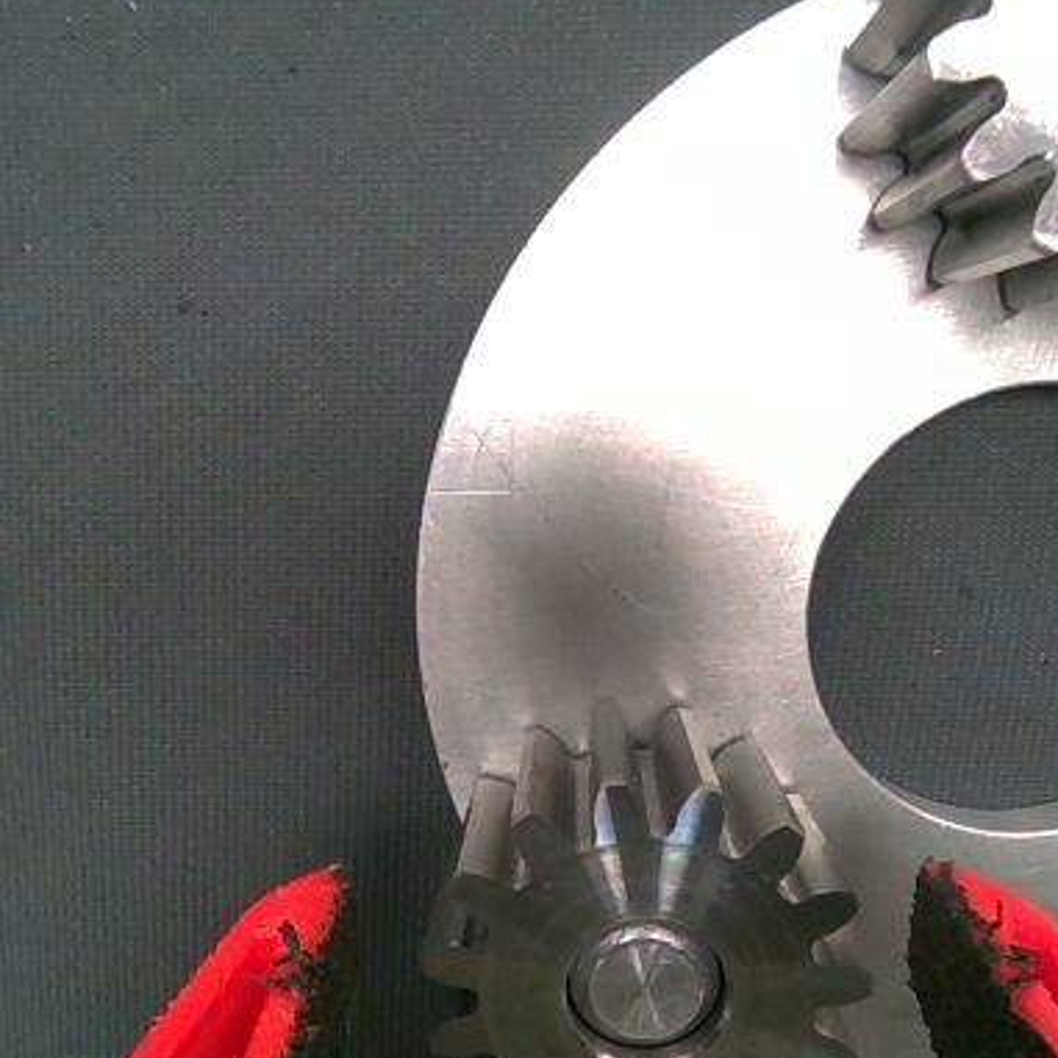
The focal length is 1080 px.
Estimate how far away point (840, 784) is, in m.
0.125
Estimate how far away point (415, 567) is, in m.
0.124
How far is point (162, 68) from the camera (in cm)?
11.6
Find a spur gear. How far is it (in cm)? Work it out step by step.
Position in the image: (628, 923)
Edge pixels: (441, 899), (866, 993)
Apparent size = sqrt((866 - 441)^2 + (993 - 899)^2) = 435 px
Real size: about 4.0 cm
Distance from the camera = focal length * real size / apparent size = 1080 * 4.0 / 435 = 9.9 cm
